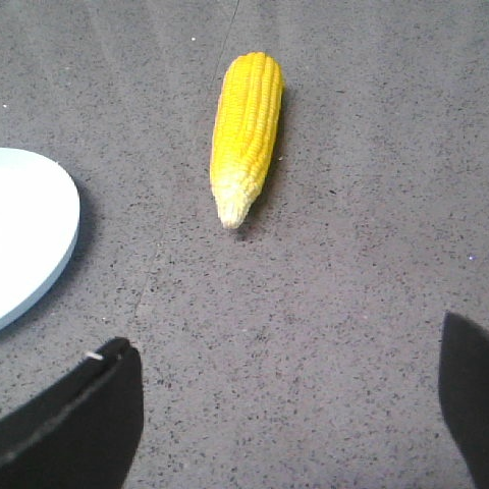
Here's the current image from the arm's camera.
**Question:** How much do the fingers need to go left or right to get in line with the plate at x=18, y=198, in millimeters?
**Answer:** Left 211 mm

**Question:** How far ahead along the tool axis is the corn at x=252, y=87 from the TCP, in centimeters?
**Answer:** About 32.2 cm

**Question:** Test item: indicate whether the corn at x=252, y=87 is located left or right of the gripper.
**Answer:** Left

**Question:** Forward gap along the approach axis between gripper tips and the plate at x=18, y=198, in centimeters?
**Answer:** About 27.8 cm

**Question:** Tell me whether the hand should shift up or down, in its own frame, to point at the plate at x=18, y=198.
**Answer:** Down

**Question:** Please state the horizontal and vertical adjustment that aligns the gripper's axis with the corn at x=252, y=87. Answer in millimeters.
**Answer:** Left 31 mm, up 39 mm

